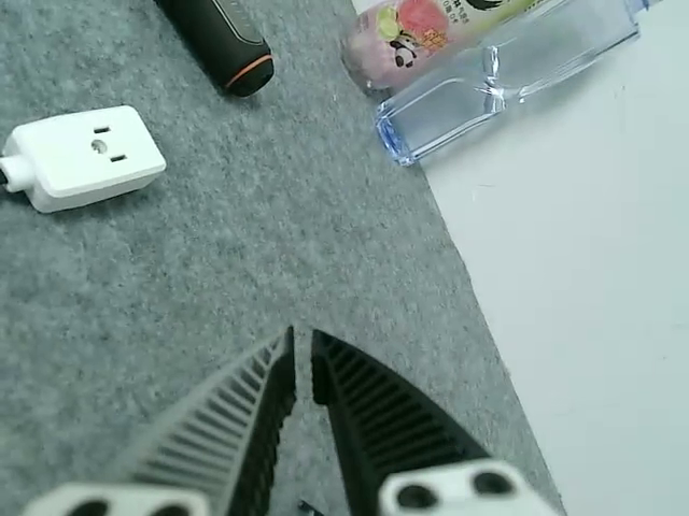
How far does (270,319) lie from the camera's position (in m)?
0.25

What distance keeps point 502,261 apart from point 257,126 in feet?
0.90

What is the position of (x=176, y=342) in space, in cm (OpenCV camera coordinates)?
(-6.9, 3.5, 20.3)

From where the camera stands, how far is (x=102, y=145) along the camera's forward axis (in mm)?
187

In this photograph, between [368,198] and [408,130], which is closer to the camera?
[368,198]

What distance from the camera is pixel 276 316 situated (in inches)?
9.93

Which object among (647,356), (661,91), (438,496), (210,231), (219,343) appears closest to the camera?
(438,496)

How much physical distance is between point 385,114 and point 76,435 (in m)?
0.36

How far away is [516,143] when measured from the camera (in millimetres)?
440

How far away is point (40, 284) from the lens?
171mm

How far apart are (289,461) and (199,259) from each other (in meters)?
0.10

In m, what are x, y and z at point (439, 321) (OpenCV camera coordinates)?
(0.080, 0.052, 0.396)

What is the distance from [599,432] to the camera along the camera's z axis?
17.48 inches

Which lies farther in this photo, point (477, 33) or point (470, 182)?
point (470, 182)

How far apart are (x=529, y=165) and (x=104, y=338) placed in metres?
0.38

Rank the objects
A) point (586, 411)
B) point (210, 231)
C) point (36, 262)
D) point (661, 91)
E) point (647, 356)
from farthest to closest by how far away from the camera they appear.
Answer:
point (586, 411) → point (647, 356) → point (661, 91) → point (210, 231) → point (36, 262)

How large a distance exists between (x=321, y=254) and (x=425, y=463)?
228 mm

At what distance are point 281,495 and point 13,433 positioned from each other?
0.367ft

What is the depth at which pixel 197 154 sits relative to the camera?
0.25 metres

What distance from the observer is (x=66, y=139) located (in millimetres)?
176

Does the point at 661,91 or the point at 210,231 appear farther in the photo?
the point at 661,91

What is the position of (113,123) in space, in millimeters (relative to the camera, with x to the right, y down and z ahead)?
(-90, -54, 192)

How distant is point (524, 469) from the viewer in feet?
1.39
